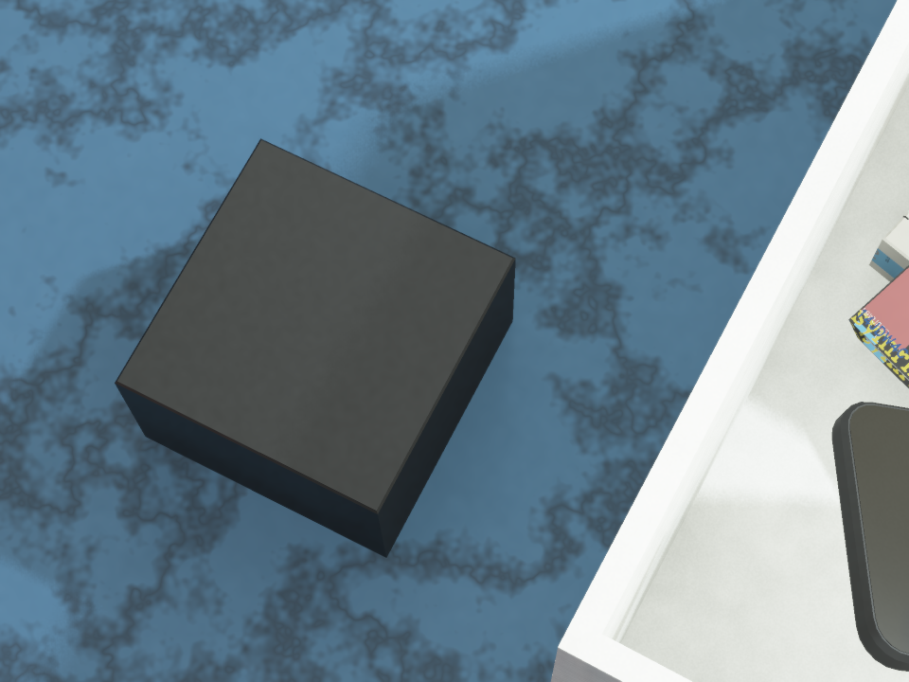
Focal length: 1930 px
**camera to point [864, 232] distance pls**
~0.728 metres

**is the box @ [321, 346] nearer to camera compared to point [849, 135]
(Y/N)**
N

**How far back from the lens is point [108, 353]?**
~0.719 metres

**What's the 3D distance the box @ [321, 346] to point [491, 242]?**
~0.108 metres

**I need to know: is point [657, 76] nearer the camera than point [197, 426] is? (Y/N)**
N

